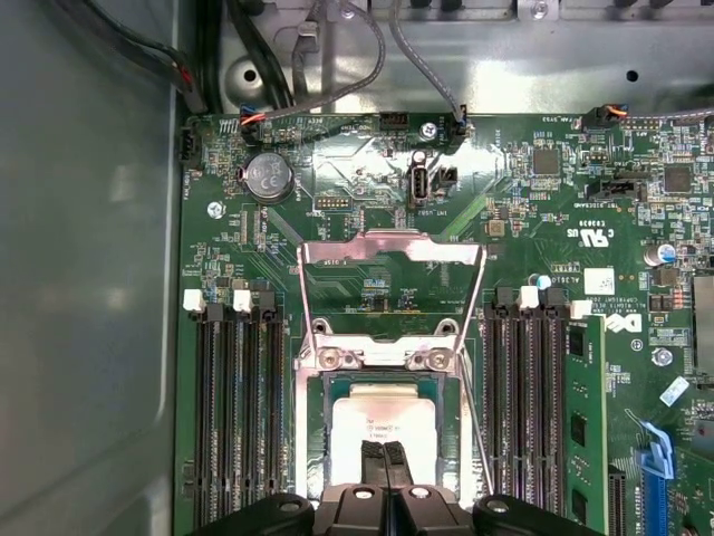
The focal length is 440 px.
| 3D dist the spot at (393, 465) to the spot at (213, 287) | 4 inches |
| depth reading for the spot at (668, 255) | 7 inches |
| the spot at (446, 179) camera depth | 7 inches |
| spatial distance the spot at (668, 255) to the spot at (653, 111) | 3 inches |
